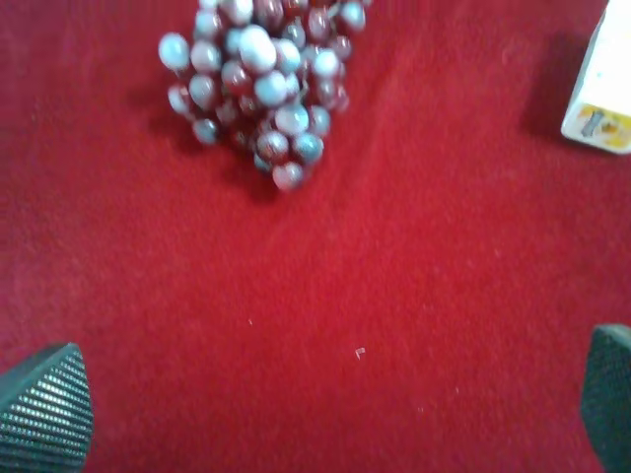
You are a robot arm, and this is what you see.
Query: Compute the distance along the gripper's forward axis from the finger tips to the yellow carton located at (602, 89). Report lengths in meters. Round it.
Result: Looks like 0.25 meters.
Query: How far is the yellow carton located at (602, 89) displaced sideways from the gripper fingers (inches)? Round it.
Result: Should be 6 inches to the right.
